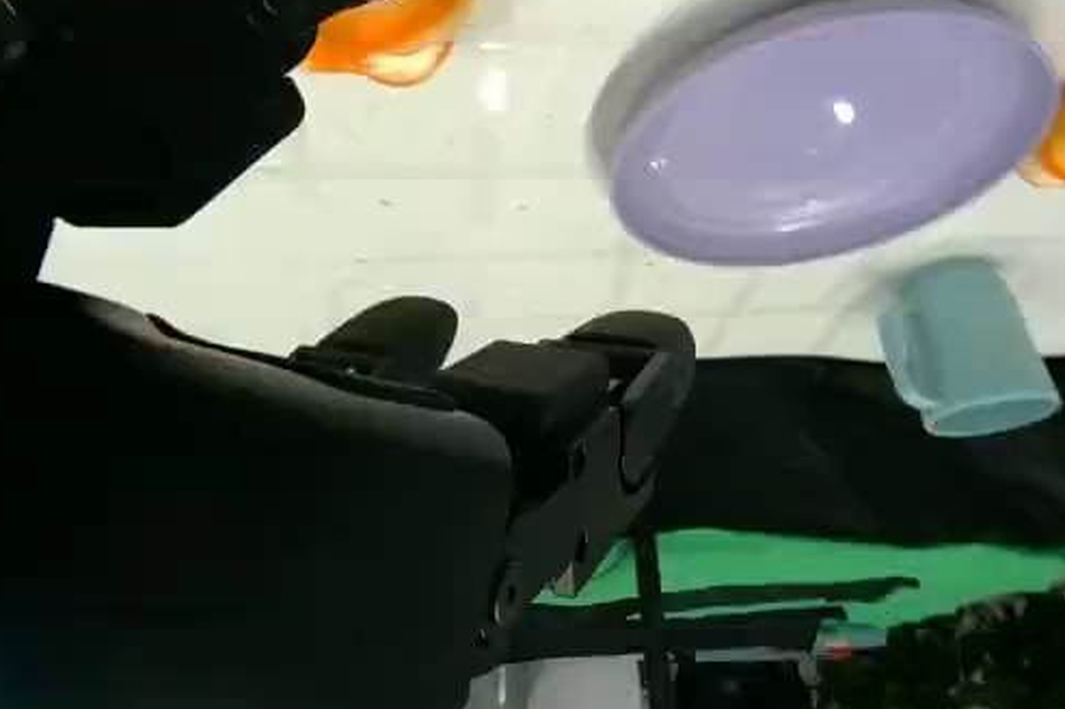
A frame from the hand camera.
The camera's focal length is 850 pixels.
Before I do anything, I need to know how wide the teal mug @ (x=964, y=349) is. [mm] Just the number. 95
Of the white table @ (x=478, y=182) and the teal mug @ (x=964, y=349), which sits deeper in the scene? teal mug
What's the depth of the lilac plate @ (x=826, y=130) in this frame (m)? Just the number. 0.406
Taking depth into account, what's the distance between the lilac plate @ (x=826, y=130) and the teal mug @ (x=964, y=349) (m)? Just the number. 0.208
